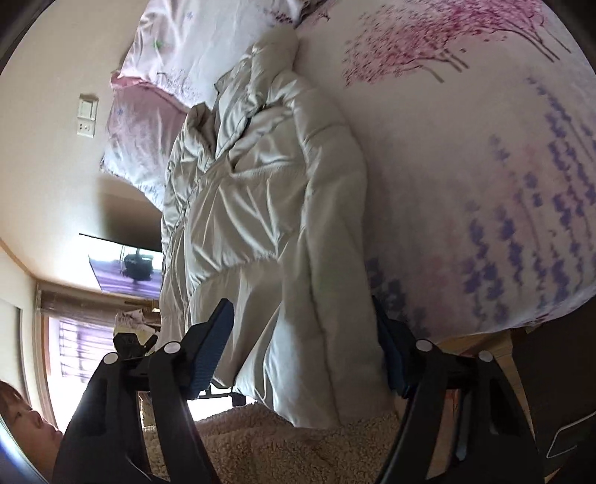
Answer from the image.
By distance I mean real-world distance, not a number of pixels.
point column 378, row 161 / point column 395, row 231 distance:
4.7 centimetres
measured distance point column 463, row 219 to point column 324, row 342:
8.3 centimetres
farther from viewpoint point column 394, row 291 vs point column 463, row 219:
point column 394, row 291
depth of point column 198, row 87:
38.3 centimetres
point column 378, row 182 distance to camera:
12.7 centimetres
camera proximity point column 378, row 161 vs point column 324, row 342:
point column 324, row 342
